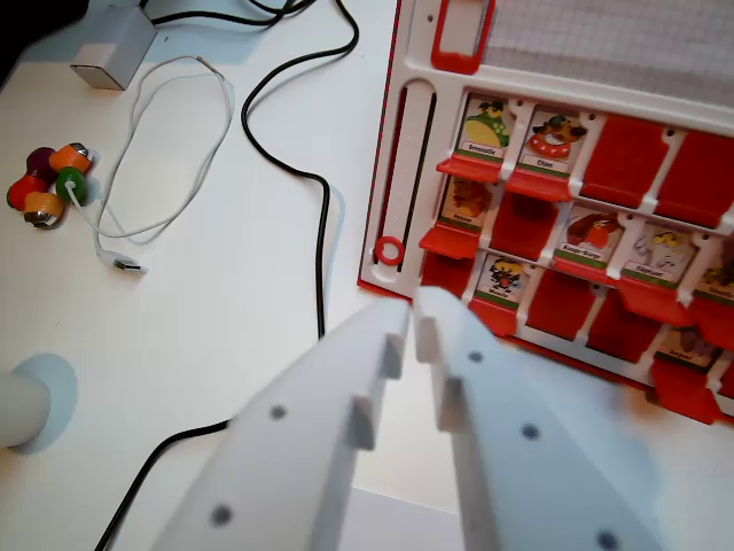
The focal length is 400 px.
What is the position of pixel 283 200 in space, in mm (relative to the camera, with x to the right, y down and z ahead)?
(-68, -50, 308)

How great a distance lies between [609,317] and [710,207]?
0.220 feet

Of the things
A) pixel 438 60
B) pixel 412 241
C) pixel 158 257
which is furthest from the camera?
pixel 158 257

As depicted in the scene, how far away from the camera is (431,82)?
0.636ft

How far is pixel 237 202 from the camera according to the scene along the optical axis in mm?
315

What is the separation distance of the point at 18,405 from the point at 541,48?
1.207 feet

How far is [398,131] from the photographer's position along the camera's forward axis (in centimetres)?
21.5

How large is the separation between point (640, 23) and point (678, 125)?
0.043 meters

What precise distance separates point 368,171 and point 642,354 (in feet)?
0.688

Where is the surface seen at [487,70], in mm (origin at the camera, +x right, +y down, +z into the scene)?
(54, -89, 184)

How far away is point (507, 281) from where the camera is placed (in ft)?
0.737

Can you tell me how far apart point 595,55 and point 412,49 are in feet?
0.263

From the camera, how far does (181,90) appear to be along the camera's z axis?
1.239ft

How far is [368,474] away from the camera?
8.90 inches

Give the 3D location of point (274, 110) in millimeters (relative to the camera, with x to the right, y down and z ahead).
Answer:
(-84, -134, 346)

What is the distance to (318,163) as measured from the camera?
0.316 meters

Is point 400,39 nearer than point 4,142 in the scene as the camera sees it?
Yes

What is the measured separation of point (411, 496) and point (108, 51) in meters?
0.456

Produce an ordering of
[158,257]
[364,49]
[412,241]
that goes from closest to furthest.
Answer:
[412,241] → [158,257] → [364,49]

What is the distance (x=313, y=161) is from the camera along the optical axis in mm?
318

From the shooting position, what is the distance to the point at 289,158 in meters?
0.323

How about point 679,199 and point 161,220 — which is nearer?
point 679,199

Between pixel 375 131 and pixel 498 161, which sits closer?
pixel 498 161
